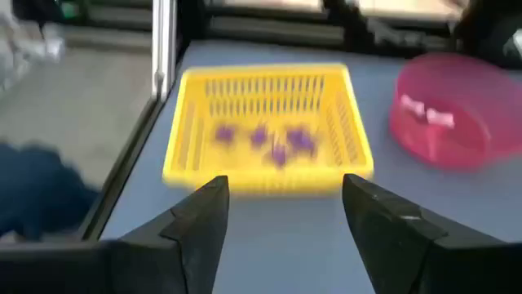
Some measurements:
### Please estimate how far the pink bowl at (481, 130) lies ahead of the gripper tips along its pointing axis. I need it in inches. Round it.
Roughly 6 inches.

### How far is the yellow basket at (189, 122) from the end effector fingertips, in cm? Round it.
Estimated at 16 centimeters.

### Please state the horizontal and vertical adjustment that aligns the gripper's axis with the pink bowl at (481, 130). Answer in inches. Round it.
It's 8 inches to the right and 1 inch down in the gripper's frame.

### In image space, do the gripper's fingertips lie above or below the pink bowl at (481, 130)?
The gripper's fingertips appear below the pink bowl at (481, 130) in the picture.

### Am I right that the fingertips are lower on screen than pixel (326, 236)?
No.

